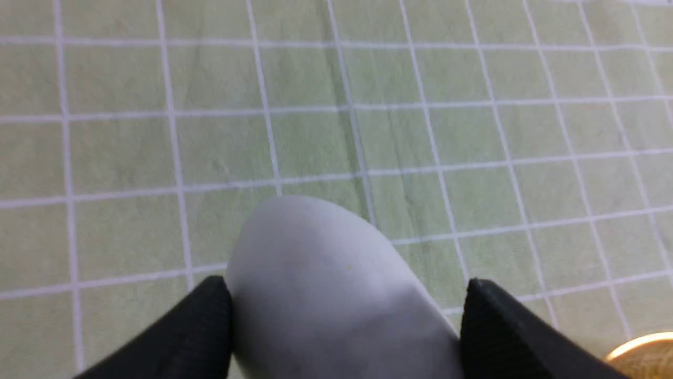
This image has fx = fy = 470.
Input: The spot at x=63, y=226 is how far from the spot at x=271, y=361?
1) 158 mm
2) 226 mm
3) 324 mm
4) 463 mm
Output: 1
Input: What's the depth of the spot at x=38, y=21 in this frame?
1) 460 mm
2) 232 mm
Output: 2
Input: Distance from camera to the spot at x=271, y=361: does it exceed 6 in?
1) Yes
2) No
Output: 2
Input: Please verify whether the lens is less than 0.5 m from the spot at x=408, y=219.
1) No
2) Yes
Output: 2
